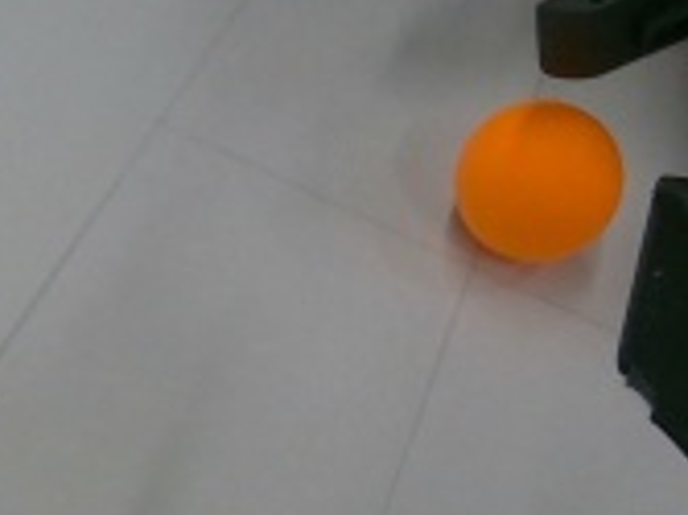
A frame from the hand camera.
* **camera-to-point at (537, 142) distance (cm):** 22.4
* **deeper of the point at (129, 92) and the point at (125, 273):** point at (129, 92)
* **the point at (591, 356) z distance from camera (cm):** 23.4
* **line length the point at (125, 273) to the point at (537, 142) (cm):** 10.4
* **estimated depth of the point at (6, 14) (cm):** 25.1
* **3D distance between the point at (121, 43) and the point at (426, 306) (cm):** 11.6
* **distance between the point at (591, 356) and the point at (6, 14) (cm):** 18.6
